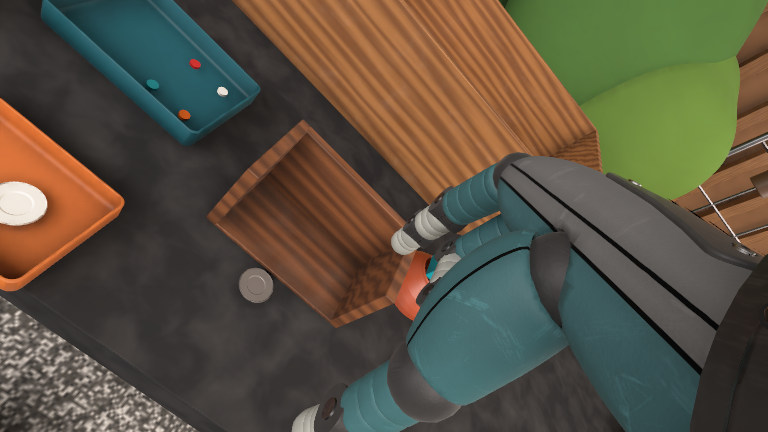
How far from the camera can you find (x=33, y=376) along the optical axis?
0.907 metres

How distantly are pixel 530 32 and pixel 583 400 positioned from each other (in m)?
1.084

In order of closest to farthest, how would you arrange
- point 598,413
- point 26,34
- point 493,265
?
point 493,265, point 26,34, point 598,413

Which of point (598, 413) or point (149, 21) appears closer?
point (149, 21)

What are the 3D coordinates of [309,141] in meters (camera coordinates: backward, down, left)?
(-0.503, -0.092, 0.092)

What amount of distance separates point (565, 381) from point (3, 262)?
93.8cm

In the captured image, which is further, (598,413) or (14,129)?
(598,413)

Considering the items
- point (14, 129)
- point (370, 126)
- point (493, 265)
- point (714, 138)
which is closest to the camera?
point (493, 265)

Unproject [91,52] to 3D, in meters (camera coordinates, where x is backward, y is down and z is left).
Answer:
(-0.464, -0.187, 0.334)

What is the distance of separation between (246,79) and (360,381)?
0.582 m

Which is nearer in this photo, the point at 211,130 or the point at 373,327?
the point at 211,130

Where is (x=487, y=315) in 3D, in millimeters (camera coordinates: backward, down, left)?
(-76, 19, -19)

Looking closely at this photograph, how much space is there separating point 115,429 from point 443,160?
3.226 ft

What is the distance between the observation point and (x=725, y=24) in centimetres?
124.1

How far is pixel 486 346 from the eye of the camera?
0.251 feet

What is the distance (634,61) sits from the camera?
1.266 m

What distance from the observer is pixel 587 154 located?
1.031 metres

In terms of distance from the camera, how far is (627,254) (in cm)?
6.2

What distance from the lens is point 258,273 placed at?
1.638 ft

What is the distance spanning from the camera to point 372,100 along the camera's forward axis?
0.713 m

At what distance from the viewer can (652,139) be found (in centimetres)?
131.6

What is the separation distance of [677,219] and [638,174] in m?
1.589

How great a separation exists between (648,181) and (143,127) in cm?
153.9
